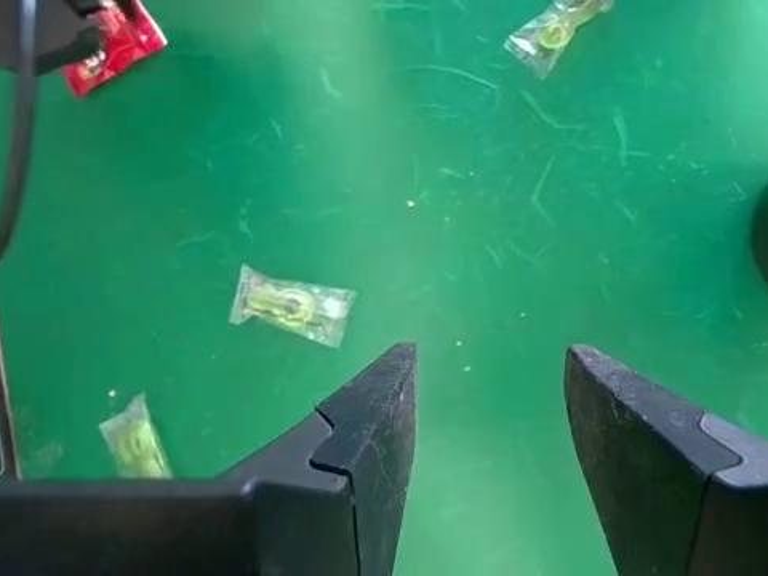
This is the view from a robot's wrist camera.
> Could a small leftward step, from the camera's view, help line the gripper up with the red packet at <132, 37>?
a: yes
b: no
a
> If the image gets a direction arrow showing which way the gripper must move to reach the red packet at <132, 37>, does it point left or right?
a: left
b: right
a
